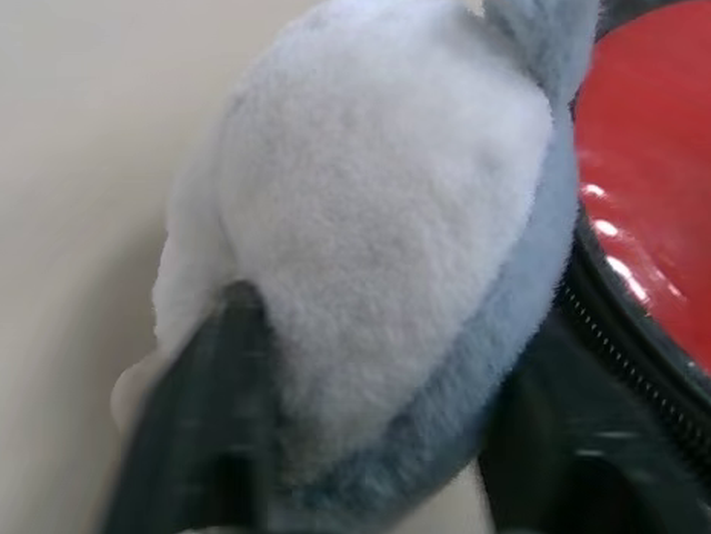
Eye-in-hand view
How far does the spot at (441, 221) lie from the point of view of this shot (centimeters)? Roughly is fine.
7 centimeters
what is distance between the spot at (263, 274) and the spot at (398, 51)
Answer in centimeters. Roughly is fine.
4 centimeters
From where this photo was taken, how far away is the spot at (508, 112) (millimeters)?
75 millimeters
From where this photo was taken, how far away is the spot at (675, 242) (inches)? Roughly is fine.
6 inches
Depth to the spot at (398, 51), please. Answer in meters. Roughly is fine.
0.08 meters
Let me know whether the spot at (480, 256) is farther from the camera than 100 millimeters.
No
